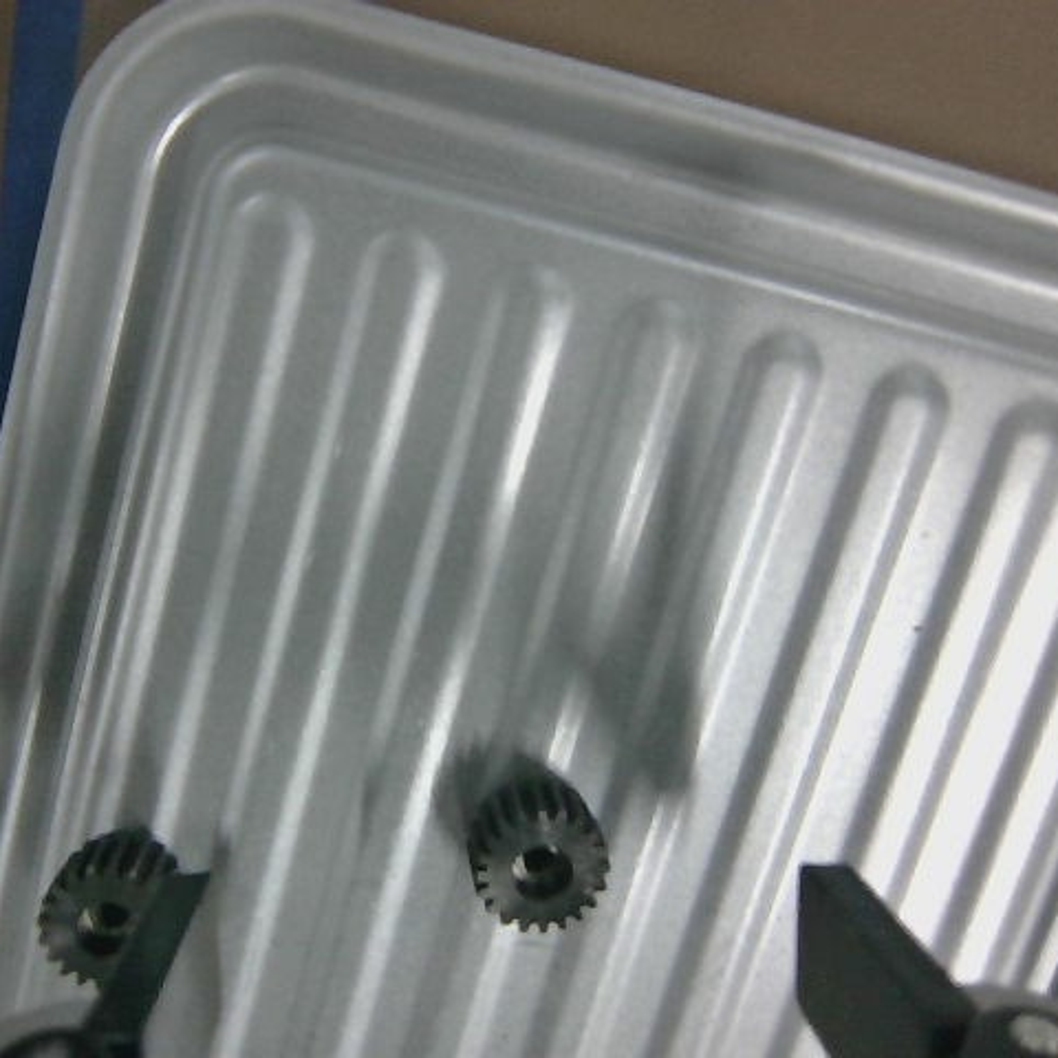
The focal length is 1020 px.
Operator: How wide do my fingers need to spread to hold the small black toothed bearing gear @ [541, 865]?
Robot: 0.8 in
